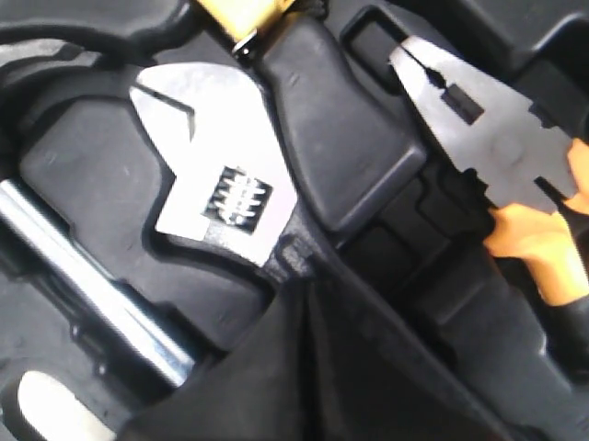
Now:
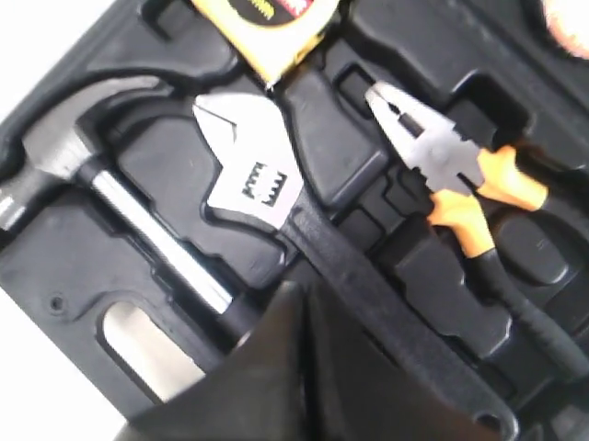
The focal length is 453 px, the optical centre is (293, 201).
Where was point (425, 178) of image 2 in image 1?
[484, 186]
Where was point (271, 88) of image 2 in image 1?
[242, 50]
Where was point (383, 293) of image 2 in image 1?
[420, 366]
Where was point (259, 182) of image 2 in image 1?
[231, 198]
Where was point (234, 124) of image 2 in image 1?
[191, 110]
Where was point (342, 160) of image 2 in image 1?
[356, 161]
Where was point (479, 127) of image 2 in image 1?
[566, 103]
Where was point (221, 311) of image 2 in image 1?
[178, 382]
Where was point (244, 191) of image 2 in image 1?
[208, 211]
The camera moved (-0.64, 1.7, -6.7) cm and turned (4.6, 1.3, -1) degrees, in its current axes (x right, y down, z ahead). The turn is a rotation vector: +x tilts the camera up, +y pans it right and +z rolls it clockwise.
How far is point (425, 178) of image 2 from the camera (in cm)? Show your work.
Match in image 1: (484, 186)
Lens distortion: small
Corrected for the turn = (484, 186) rotated by (-4.6, -1.3, 1) degrees = (472, 226)
Shift in y = 226 − 178 = 48 px
Pixels from centre = 226 − 201 = 25 px
Depth = (focal length × move down − pixels from centre × move ahead) ÷ shift = (453 × 1.7 − 25 × (-6.7)) ÷ 48 = (770.1 − (-167.5)) ÷ 48 = 937.6 ÷ 48 = 19.5 cm
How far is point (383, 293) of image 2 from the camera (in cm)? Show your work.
Match in image 1: (420, 366)
Lens distortion: small
Corrected for the turn = (420, 366) rotated by (-4.6, -1.3, 1) degrees = (410, 410)
Shift in y = 410 − 293 = 117 px
Pixels from centre = 410 − 201 = 209 px
Depth = (focal length × move down − pixels from centre × move ahead) ÷ shift = (453 × 1.7 − 209 × (-6.7)) ÷ 117 = (770.1 − (-1400.3)) ÷ 117 = 2170.4 ÷ 117 = 18.6 cm
